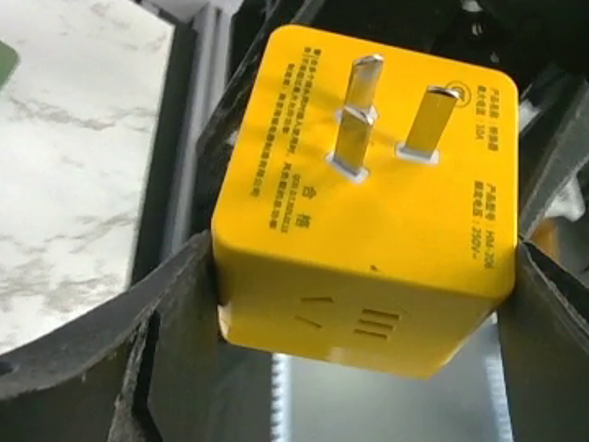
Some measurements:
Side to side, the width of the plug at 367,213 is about 5.8 cm.
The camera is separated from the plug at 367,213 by 12.4 cm.
